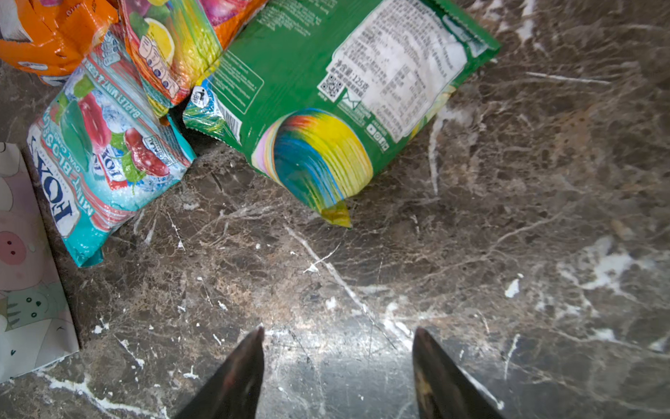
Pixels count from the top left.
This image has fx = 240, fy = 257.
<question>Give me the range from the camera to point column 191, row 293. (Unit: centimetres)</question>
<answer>Roughly 20.5 cm from the viewpoint.</answer>
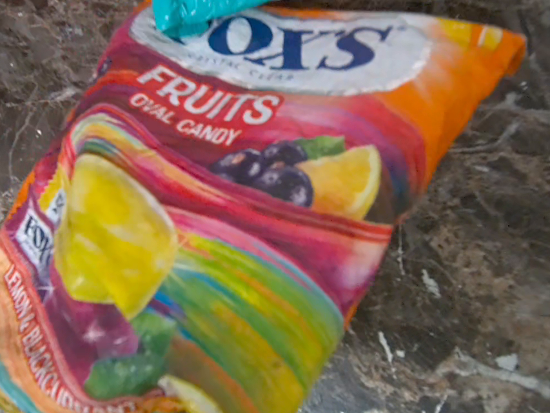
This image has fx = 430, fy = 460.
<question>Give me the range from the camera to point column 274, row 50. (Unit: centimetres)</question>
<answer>Roughly 12.8 cm from the viewpoint.</answer>
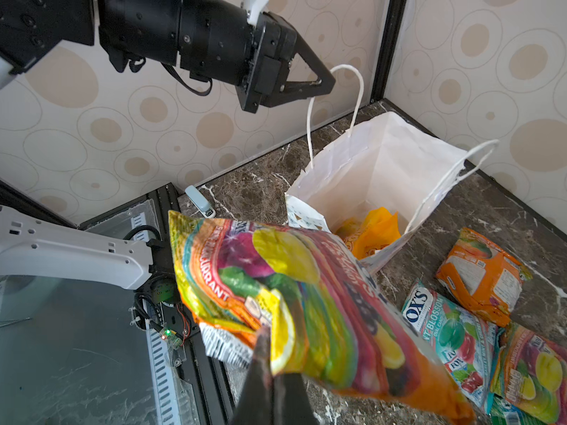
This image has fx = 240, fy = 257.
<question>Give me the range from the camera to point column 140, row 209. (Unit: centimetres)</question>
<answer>Roughly 65.5 cm from the viewpoint.</answer>
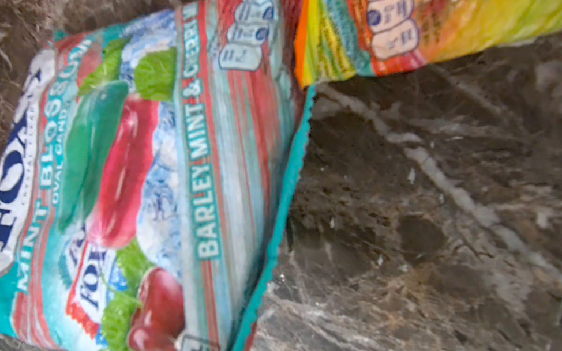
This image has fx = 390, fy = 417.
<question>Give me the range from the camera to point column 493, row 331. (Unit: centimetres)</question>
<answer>Roughly 15.3 cm from the viewpoint.</answer>
